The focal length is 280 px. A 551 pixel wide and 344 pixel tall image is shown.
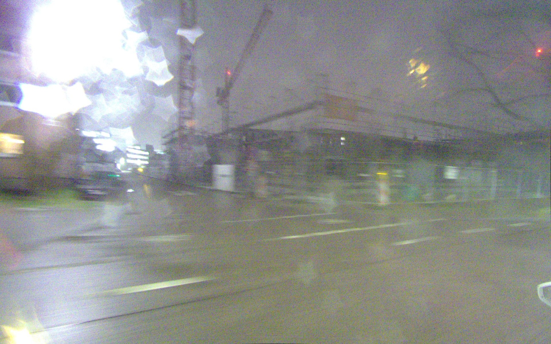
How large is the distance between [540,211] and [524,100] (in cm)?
744

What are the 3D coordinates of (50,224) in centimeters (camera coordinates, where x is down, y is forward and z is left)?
(136, 801, 645)

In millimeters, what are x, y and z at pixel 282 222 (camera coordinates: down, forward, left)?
(1432, 8804, -147)

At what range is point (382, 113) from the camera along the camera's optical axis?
25.4m

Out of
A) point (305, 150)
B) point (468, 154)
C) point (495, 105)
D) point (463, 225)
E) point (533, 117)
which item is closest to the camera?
point (463, 225)

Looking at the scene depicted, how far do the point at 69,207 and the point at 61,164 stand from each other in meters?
7.89

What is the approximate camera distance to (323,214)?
10046 mm

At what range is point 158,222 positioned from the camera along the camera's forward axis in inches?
332

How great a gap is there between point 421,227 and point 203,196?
464 inches

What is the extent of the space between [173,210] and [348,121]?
16317 millimetres

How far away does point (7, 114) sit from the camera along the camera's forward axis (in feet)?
52.2

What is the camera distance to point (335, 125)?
22096 mm

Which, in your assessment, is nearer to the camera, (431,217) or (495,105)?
(431,217)

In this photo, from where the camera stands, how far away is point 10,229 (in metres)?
7.14

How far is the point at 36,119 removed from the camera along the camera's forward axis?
54.3 feet

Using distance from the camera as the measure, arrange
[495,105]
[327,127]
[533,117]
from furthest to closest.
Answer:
[327,127], [495,105], [533,117]

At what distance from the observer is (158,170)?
4454cm

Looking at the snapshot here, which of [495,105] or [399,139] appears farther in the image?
[399,139]

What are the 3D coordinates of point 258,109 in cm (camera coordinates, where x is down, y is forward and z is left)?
(-361, 1630, 113)

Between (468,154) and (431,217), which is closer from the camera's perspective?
(431,217)

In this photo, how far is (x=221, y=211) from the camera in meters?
10.5

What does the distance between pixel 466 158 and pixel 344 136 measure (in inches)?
837

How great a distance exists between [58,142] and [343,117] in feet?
61.5
